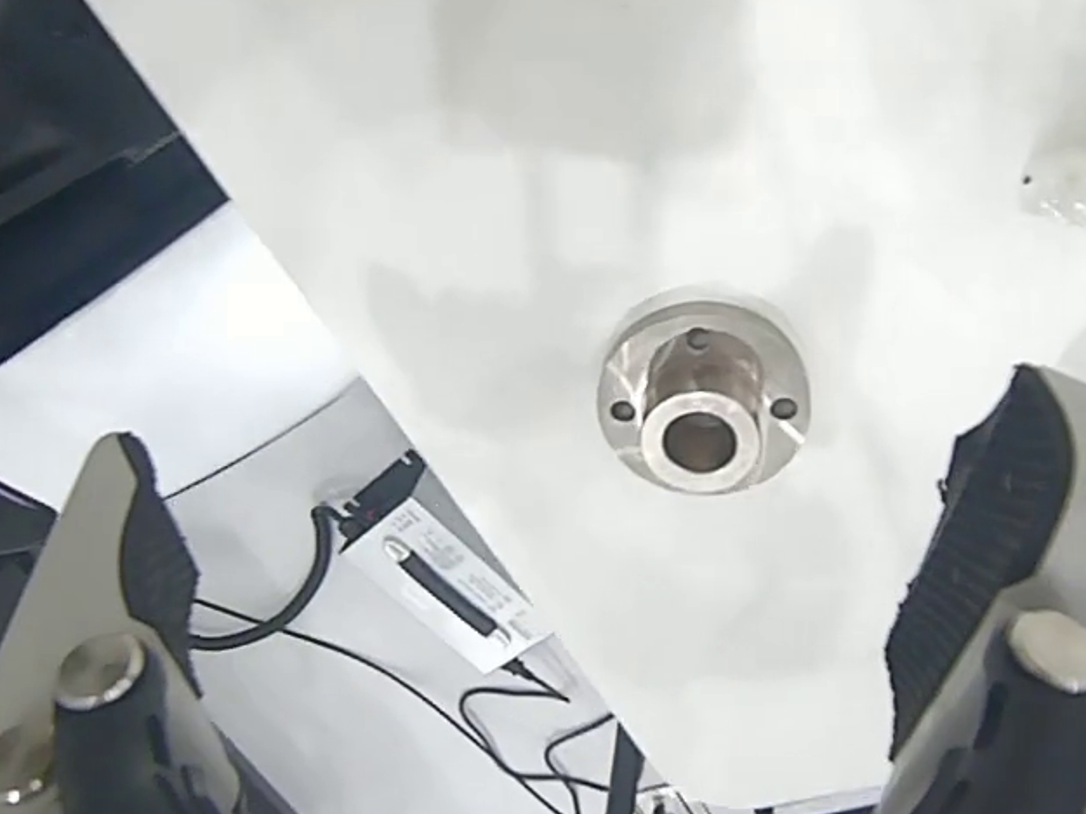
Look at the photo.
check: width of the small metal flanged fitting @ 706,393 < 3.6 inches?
yep
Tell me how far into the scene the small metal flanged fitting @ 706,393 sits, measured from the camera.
about 8.0 inches
